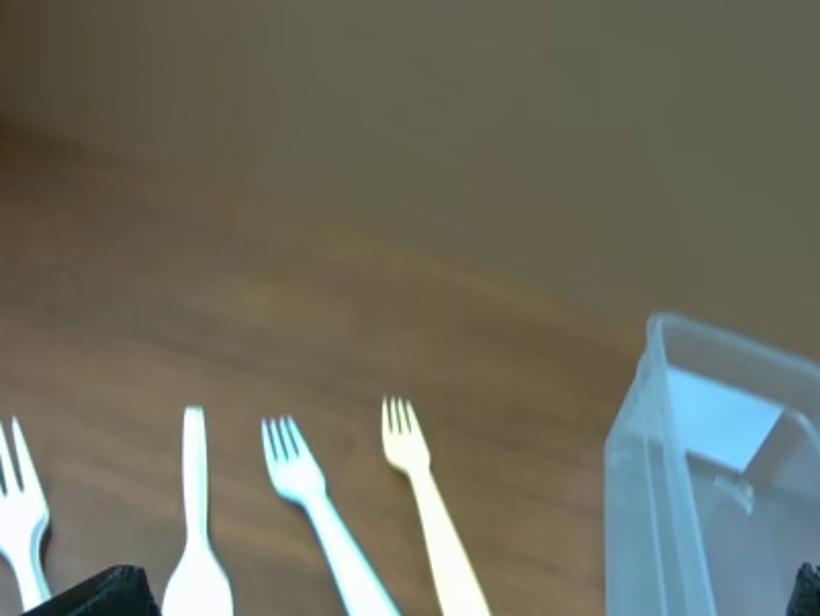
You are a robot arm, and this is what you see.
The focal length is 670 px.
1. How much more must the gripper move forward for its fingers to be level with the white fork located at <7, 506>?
Roughly 15.2 centimeters.
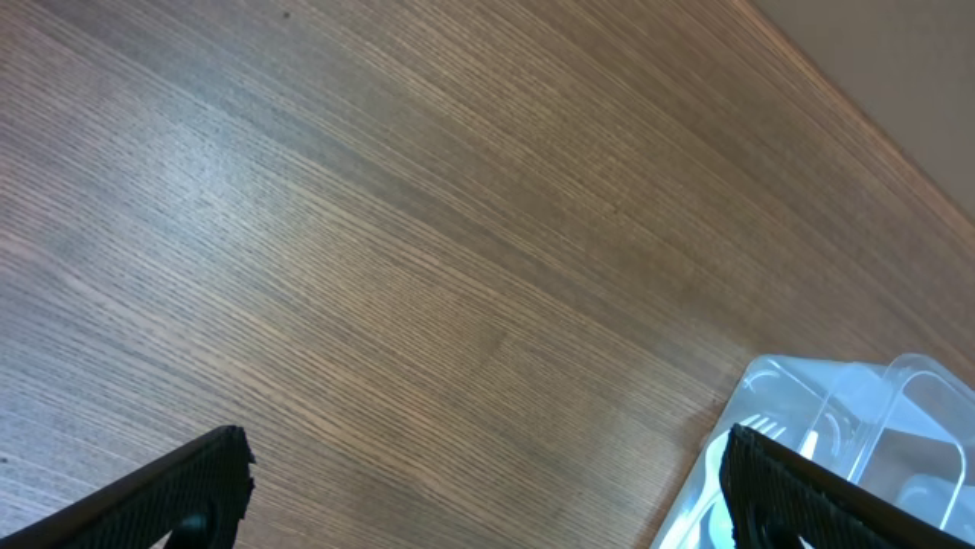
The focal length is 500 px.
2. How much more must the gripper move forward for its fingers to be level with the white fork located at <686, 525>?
Roughly 14.2 centimeters.
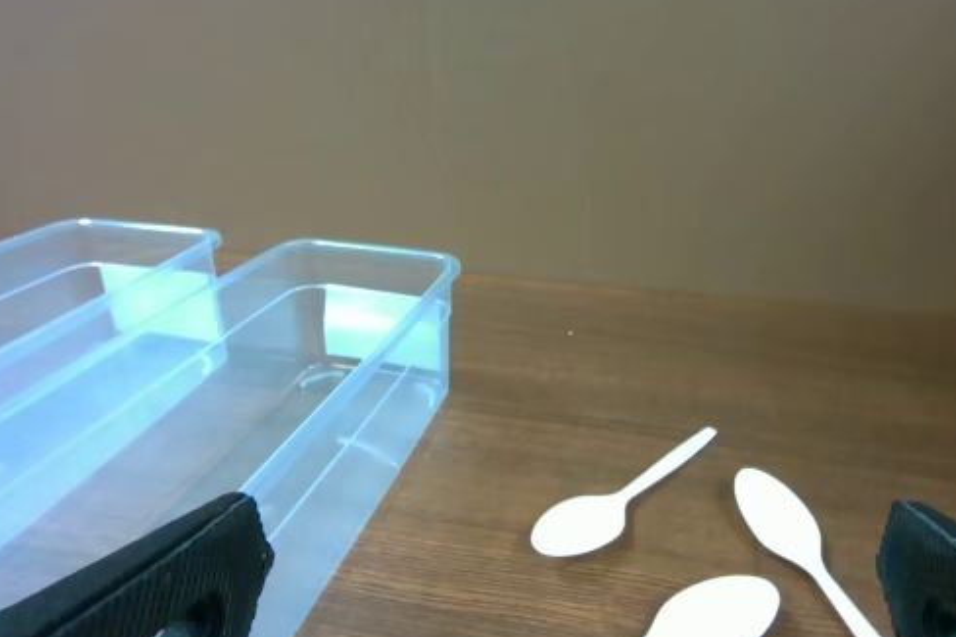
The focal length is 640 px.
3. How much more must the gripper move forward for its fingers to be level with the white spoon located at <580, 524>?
Roughly 18.6 centimeters.
